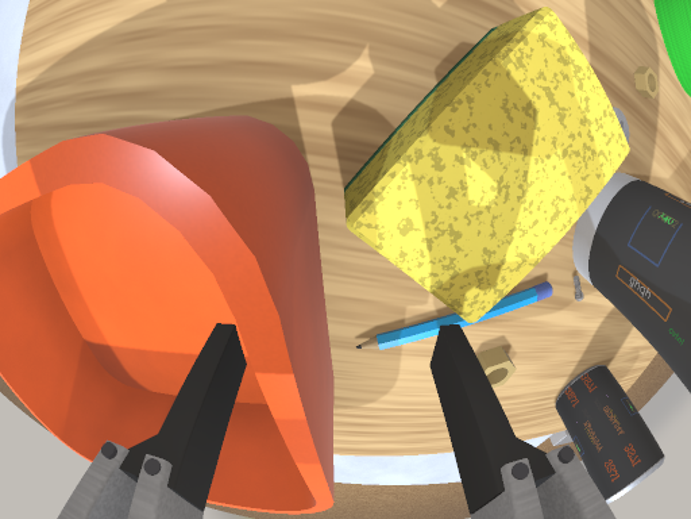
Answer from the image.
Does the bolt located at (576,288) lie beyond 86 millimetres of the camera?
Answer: Yes.
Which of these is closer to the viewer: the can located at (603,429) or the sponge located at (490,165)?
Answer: The sponge.
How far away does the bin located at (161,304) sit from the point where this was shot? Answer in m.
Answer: 0.135 metres.
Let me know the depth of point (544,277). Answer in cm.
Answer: 13.7 centimetres.
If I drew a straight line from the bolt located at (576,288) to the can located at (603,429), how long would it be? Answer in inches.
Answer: 5.3 inches.
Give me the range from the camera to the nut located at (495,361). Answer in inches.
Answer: 5.9 inches.
